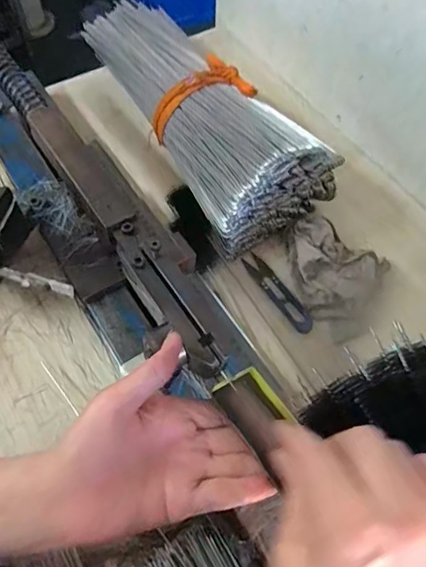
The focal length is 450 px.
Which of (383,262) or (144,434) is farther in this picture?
(383,262)

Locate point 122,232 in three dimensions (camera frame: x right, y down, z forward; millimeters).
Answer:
(-74, -42, 372)

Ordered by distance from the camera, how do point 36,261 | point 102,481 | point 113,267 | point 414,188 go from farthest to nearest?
point 414,188 → point 36,261 → point 113,267 → point 102,481

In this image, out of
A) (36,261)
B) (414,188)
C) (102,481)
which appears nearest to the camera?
(102,481)

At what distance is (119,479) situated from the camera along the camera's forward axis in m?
0.277

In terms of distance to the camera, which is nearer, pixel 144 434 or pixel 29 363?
pixel 144 434

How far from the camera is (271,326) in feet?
1.678

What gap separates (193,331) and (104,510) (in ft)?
0.412

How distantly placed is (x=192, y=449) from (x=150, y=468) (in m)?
0.030

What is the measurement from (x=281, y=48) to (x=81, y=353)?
55.4 centimetres

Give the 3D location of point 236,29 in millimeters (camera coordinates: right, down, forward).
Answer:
(41, -441, 786)

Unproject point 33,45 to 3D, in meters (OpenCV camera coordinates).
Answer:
(-0.842, -1.119, 2.114)

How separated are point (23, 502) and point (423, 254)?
50.5cm

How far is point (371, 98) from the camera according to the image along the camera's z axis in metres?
0.586

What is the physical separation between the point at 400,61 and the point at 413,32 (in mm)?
35

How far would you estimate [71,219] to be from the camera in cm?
50.7

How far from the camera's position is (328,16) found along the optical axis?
591 millimetres

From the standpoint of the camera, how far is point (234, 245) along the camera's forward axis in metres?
0.530

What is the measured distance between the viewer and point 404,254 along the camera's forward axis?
22.36 inches

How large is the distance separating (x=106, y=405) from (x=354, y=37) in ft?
1.789

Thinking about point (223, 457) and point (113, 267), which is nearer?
point (223, 457)

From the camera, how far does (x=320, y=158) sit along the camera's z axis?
500 millimetres

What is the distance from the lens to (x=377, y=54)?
554 mm
